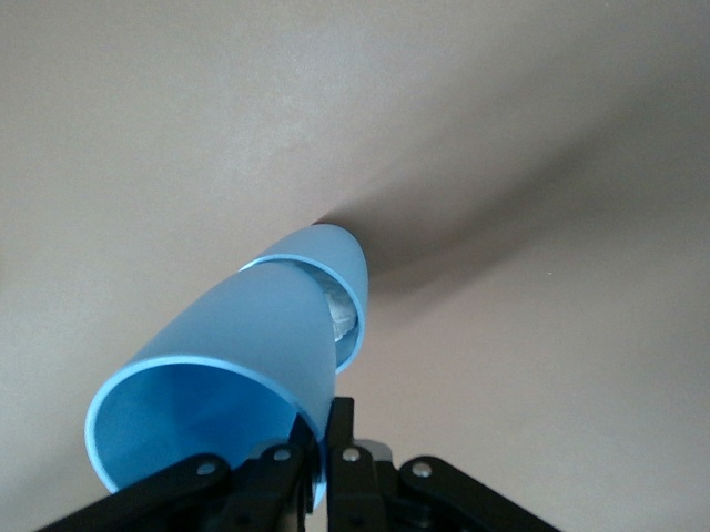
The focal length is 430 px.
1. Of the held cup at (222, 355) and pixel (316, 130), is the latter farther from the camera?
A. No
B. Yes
B
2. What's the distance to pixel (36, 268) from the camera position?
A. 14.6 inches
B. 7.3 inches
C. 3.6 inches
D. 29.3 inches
A
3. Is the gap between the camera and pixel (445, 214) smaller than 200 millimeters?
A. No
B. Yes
A
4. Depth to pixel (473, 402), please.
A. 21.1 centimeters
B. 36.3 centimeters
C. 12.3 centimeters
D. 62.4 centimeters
B
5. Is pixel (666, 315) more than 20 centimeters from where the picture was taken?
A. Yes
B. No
A
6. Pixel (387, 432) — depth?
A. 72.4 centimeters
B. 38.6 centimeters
B
